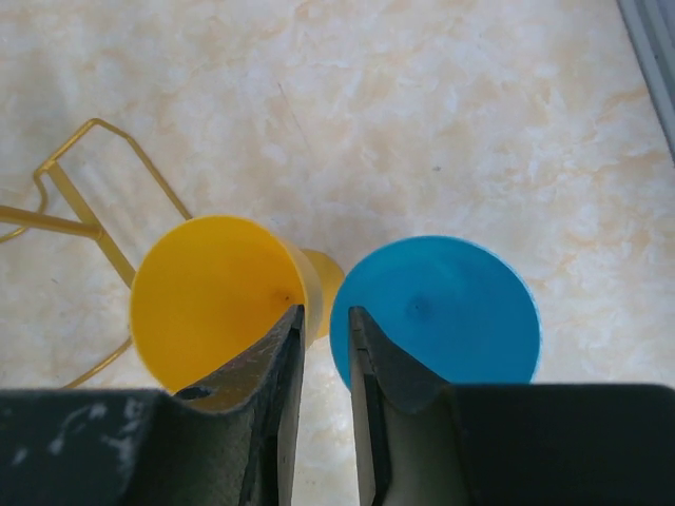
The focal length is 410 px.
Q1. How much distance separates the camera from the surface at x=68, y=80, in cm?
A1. 37.9 cm

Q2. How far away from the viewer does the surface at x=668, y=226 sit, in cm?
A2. 30.8 cm

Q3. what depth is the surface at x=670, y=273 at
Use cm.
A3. 30.6 cm

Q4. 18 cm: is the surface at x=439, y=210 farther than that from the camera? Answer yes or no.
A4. Yes

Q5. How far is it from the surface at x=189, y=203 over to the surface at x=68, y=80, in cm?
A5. 17.1 cm

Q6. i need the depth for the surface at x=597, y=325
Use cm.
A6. 31.1 cm

